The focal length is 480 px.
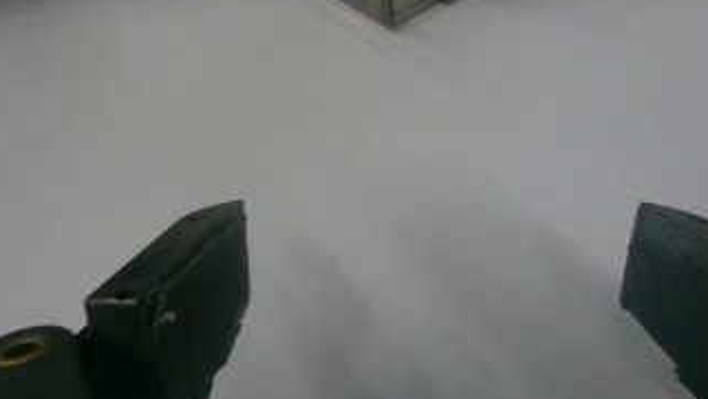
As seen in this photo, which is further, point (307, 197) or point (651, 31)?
point (651, 31)

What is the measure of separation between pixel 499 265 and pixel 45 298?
0.502ft

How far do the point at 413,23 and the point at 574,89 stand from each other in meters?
0.087

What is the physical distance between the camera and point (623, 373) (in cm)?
12.9

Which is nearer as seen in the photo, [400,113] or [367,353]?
[367,353]

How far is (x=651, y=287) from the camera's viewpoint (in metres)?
0.083

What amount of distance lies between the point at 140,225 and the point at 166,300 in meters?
0.126

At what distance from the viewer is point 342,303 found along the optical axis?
15.3 centimetres

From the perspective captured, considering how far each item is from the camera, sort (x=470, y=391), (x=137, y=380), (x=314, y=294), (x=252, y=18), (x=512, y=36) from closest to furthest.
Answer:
(x=137, y=380), (x=470, y=391), (x=314, y=294), (x=512, y=36), (x=252, y=18)

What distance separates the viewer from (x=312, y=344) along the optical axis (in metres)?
0.146

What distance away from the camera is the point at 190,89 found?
227mm

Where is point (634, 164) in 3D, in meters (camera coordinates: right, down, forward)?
(0.105, -0.013, 0.171)

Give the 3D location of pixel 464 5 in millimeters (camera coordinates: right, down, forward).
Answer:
(57, -100, 245)

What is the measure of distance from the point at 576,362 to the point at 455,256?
0.048 m

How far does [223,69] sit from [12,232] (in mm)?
110

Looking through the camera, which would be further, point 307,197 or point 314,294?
point 307,197

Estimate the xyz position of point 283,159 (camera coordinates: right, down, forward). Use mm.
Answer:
(-28, -16, 194)

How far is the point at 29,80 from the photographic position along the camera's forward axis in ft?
0.808

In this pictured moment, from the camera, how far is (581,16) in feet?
0.751

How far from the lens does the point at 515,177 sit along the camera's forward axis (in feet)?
0.572

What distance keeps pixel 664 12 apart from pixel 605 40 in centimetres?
4.0

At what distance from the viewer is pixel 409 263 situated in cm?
15.8

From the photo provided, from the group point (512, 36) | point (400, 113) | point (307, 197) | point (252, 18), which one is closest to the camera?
point (307, 197)
